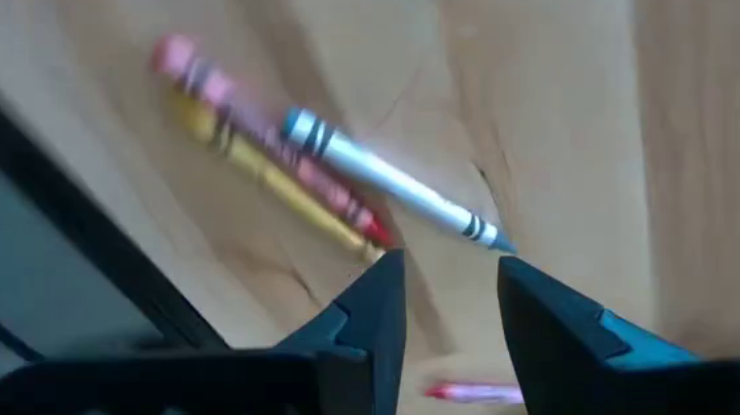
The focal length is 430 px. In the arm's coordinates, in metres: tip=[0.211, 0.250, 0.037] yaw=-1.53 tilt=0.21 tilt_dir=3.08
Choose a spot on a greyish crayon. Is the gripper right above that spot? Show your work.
Greyish crayon: at (389, 189)
Where the gripper would land: (456, 180)
Offset right in the picture ≈ -0.023 m
Offset up in the picture ≈ -0.001 m
Picture right, in the arm's axes = (cos(yaw), sin(yaw)) = (cos(-1.53), sin(-1.53)) = (0.041, -0.999)
Picture up, in the arm's axes = (-sin(yaw), cos(yaw)) = (0.999, 0.041)
Move = offset right × picture right + offset up × picture up = -0.023 × (0.041, -0.999) + (-0.001) × (0.999, 0.041) = (-0.002, 0.023) m
New position = tip + move = (0.211, 0.250) + (-0.002, 0.023) = (0.209, 0.273) m
Length of the move = √((-0.002)² + 0.023²) = 0.023 m
Lined up (within 0.02 m)? 0.023 ≥ 0.02, so no
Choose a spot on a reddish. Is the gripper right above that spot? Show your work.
Reddish: at (276, 146)
Where the gripper would land: (456, 180)
Offset right in the picture ≈ -0.059 m
Offset up in the picture ≈ 0.014 m
Picture right, in the arm's axes = (cos(yaw), sin(yaw)) = (cos(-1.53), sin(-1.53)) = (0.041, -0.999)
Picture up, in the arm's axes = (-sin(yaw), cos(yaw)) = (0.999, 0.041)
Move = offset right × picture right + offset up × picture up = -0.059 × (0.041, -0.999) + 0.014 × (0.999, 0.041) = (0.012, 0.060) m
New position = tip + move = (0.211, 0.250) + (0.012, 0.060) = (0.223, 0.310) m
Length of the move = √(0.012² + 0.060²) = 0.061 m
Lined up (within 0.02 m)? 0.061 ≥ 0.02, so no
